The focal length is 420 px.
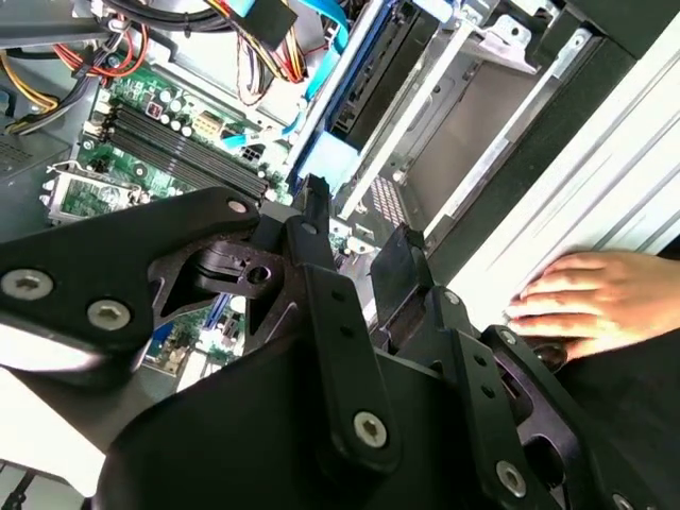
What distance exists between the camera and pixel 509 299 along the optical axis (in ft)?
1.47

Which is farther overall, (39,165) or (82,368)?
(39,165)

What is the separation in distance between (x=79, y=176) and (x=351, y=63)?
25.3 centimetres

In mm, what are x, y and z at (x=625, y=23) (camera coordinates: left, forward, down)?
(-114, 166, -91)

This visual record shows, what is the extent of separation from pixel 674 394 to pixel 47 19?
2.434ft

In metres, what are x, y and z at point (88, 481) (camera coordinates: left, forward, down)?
(0.036, 0.061, 0.033)

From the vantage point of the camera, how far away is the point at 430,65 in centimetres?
19.6

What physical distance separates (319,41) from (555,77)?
0.633ft

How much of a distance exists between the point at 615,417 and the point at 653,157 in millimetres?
373

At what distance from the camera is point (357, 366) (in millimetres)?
74

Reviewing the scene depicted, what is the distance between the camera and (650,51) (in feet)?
1.08

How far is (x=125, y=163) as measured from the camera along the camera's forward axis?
1.153ft

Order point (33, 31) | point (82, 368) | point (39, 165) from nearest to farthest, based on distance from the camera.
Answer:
1. point (82, 368)
2. point (33, 31)
3. point (39, 165)

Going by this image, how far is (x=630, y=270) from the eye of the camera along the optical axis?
1.288 feet

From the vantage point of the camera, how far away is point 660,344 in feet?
1.77

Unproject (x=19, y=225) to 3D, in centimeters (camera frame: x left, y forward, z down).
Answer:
(25.4, 33.1, -2.1)

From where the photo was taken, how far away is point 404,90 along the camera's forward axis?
0.20 m

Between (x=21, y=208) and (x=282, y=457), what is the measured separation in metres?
0.35

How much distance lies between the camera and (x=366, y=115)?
0.20m

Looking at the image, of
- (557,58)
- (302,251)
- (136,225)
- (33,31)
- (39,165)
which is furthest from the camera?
(39,165)

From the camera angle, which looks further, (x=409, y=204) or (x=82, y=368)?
(x=409, y=204)

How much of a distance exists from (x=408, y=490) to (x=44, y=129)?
15.93 inches

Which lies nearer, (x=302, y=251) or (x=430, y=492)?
(x=430, y=492)
